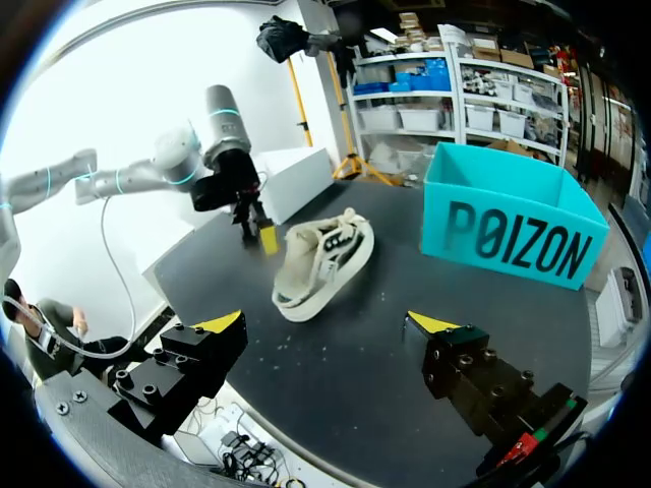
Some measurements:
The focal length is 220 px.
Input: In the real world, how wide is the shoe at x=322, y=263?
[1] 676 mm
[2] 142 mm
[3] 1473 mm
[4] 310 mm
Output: 2
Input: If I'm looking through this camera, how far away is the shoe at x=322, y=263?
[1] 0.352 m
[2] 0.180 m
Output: 1
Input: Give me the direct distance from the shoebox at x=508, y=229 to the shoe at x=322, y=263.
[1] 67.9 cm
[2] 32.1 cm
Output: 2
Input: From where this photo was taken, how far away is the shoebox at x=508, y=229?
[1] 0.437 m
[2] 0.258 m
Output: 2
